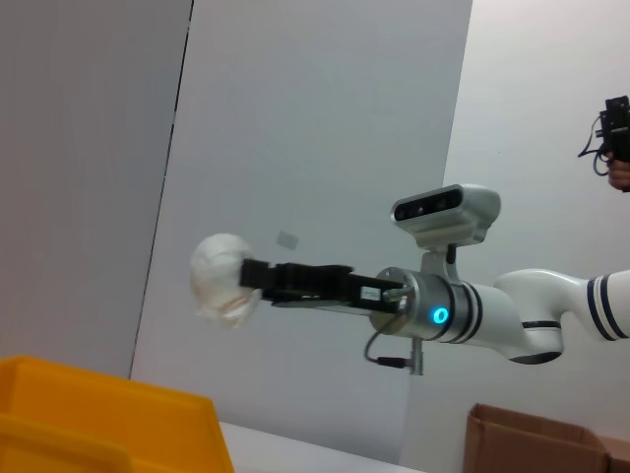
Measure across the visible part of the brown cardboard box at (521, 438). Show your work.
Actual span ≈ 49.2 cm
Endpoints: (467, 438), (597, 438)
Span in the image = 597 - 467 = 130 px
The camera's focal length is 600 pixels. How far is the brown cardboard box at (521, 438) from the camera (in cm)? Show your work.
Distance = focal length · actual span / span in the image = 600 · 49.2 / 130 = 227.1 cm
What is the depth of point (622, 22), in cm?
222.6
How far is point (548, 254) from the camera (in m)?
2.27
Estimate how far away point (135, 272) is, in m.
0.85
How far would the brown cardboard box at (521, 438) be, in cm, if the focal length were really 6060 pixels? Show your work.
Distance = focal length · actual span / span in the image = 6060 · 49.2 / 130 = 2293.5 cm
